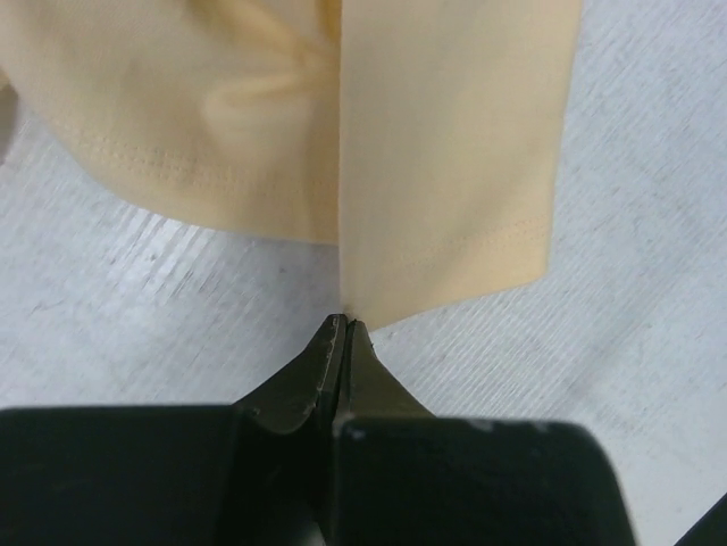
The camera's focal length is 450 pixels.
| 3D dist the tan t-shirt @ [443, 148] to point [633, 312] (centimetres) | 11.7 |
| point [284, 50] distance to camera (centimetres) | 13.7 |
| measured distance point [340, 224] to point [699, 270] (centimetres) | 16.2 |
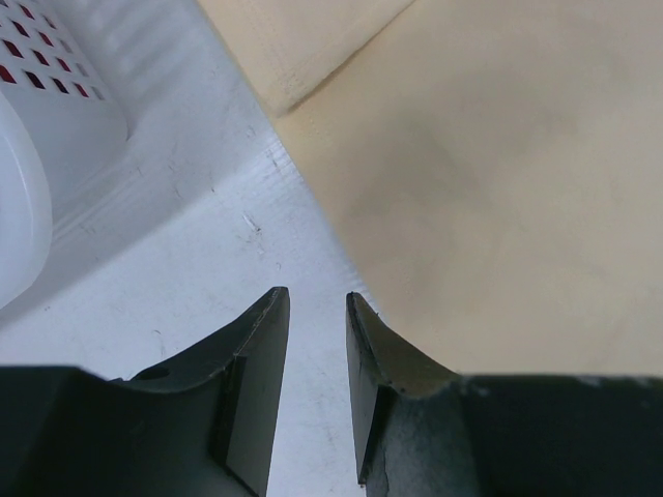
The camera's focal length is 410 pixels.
| 3D dist point [525, 172] to the tan cloth @ [487, 186] (centimetres) | 1.6 |
| point [525, 172] distance to camera (centimetres) | 17.2 |
| measured distance point [357, 25] to point [588, 357] (centimetres) | 18.8 |
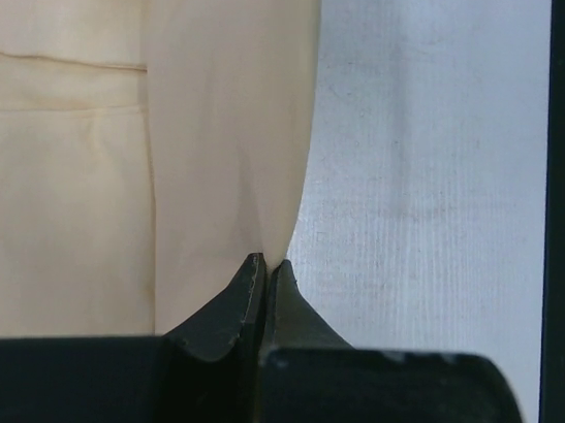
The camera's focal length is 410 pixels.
| 3D dist point [481, 303] to the tan shirt @ [214, 143] (centimetres) | 20.4 |
| point [184, 365] distance to camera (centimetres) | 4.1 |
| measured distance point [407, 318] to point [13, 75] (centimetres) | 24.4 |
